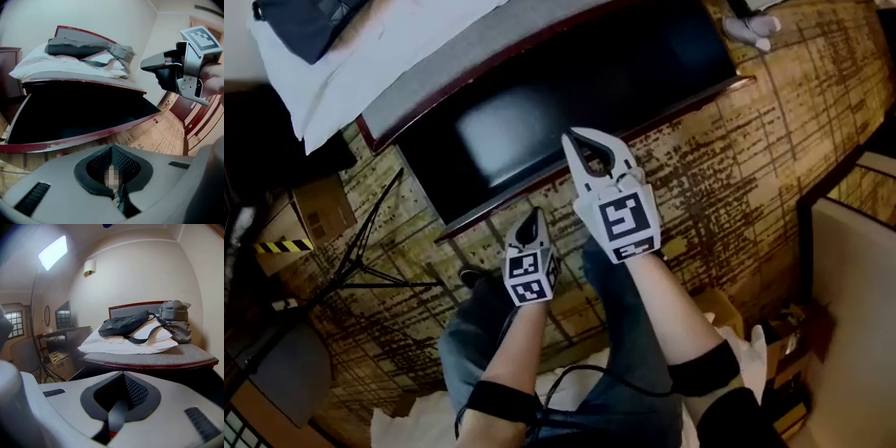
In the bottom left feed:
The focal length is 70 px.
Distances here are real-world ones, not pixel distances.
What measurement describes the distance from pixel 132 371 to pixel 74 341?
86.6 cm

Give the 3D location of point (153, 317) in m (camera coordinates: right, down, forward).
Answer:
(0.342, -0.157, 0.477)

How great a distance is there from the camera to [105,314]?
0.946 m

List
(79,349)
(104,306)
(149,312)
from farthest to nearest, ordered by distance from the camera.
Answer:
(104,306) → (79,349) → (149,312)

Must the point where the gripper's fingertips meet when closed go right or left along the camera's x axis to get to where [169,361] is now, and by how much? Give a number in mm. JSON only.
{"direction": "right", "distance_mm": 265}

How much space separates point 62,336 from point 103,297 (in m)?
0.785

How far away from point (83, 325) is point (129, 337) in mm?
967

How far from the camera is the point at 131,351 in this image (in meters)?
0.396

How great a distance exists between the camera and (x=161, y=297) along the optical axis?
1.949 feet

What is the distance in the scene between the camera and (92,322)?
42.78 inches

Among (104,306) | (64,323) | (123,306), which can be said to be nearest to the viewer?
(123,306)

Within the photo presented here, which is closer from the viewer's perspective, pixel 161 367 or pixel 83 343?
pixel 161 367

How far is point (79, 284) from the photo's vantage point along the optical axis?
1.077 meters

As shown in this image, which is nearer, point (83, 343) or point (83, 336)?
point (83, 343)

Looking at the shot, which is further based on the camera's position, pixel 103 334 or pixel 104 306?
pixel 104 306

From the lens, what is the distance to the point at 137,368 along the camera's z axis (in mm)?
275

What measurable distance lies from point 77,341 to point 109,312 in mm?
620

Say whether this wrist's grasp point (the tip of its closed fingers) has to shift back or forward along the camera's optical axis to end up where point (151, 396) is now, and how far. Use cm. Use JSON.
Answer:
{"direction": "back", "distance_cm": 6.6}

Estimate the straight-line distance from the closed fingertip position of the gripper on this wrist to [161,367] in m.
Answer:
0.263

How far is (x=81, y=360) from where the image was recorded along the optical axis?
1.456 ft

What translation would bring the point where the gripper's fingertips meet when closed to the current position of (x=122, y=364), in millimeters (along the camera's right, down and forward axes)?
(44, 92, 221)

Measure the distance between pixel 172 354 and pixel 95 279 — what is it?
4.555 ft

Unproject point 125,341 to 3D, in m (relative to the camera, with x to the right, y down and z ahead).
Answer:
(0.101, 0.045, 0.494)

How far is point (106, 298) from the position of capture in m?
0.895

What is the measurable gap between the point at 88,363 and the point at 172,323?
2.219ft

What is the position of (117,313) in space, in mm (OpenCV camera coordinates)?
(61, -293, 834)

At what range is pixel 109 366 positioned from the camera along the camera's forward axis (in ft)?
1.122
